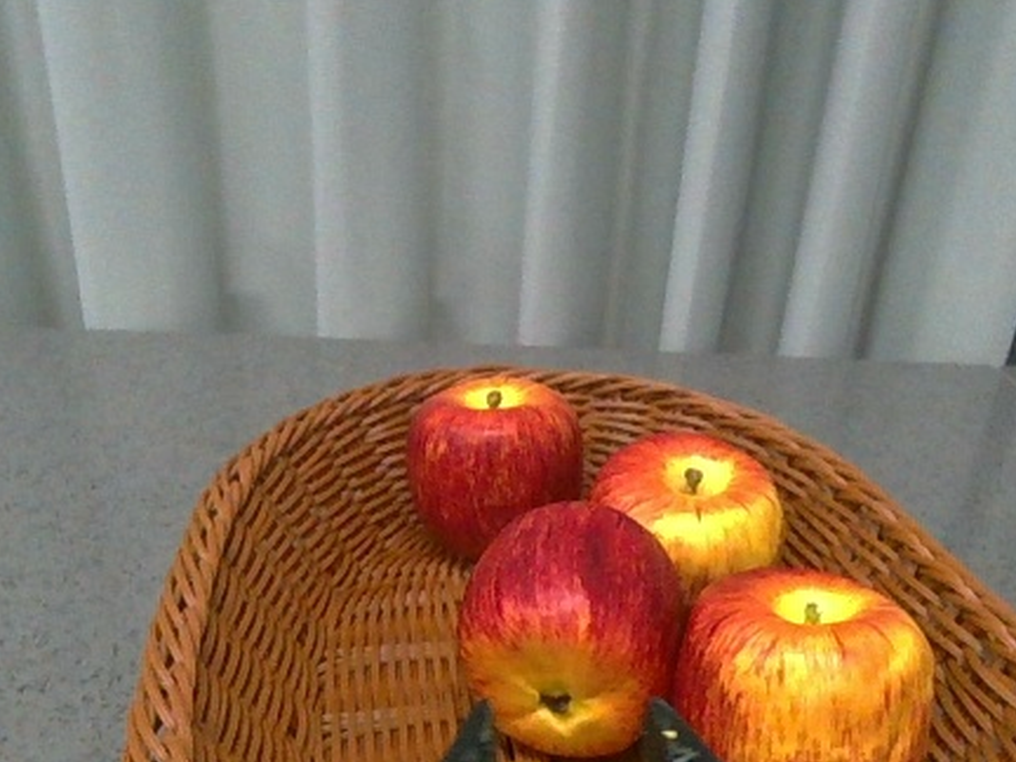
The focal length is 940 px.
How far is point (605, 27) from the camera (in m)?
0.565
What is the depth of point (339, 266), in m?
0.629
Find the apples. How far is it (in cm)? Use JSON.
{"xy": [570, 619], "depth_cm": 25.6}
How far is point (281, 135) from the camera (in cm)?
61.1
